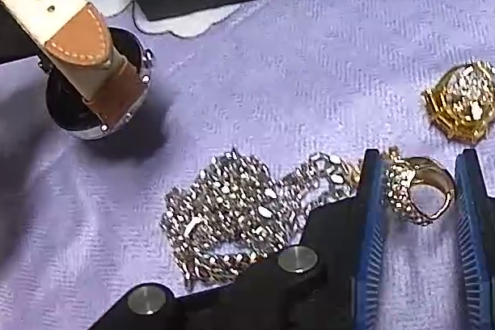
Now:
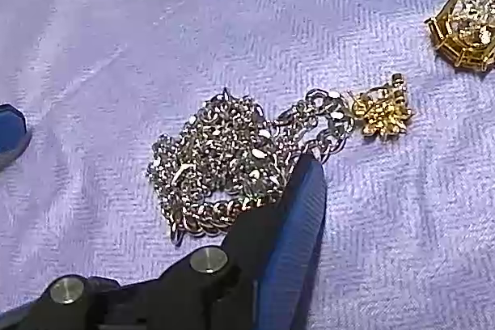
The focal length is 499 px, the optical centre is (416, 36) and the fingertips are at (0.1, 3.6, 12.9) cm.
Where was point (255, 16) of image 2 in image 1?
[261, 76]
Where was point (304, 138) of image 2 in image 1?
[307, 199]
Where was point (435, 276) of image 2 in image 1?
[422, 329]
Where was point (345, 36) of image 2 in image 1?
[346, 102]
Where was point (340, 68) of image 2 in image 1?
[340, 133]
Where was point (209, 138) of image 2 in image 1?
[218, 195]
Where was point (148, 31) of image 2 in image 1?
[159, 83]
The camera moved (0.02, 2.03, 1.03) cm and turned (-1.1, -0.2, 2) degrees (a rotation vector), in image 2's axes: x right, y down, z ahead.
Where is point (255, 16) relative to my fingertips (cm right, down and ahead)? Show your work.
Same point in image 1: (261, 76)
Lens distortion: small
Corrected for the turn = (261, 76) rotated by (1.1, 0.2, -2) degrees = (264, 72)
Parallax in y = 72 - 16 = 56 px
Pixels from centre = 72 - 36 = 36 px
Depth = (focal length * move down - pixels from centre * move ahead) / parallax = (499 * 2.03 - 36 * 1.03) / 56 = (1012.97 - 37.08) / 56 = 975.89 / 56 = 17.4 cm
Right of the camera ~ -5.8 cm
Down from the camera ~ -0.7 cm
Offset = (right, down, depth) - fingertips = (-5.8, -0.7, 17.4) - (0.1, 3.6, 12.9) = (-5.9, -4.3, 4.5) cm
Between the fingers? no
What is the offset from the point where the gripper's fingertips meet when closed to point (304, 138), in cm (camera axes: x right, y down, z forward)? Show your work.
Same point in image 1: (307, 199)
Lens distortion: too large to triangulate
Depth ~ 13.9 cm
Right of the camera = (x - centre x) * depth / focal length = (304 - 416) * 13.9 / 499 = -3.1 cm
Down from the camera = (y - centre y) * depth / focal length = (138 - 36) * 13.9 / 499 = 2.8 cm
Offset = (right, down, depth) - fingertips = (-3.1, 2.8, 13.9) - (0.1, 3.6, 12.9) = (-3.2, -0.8, 1.0) cm
Between the fingers? maybe
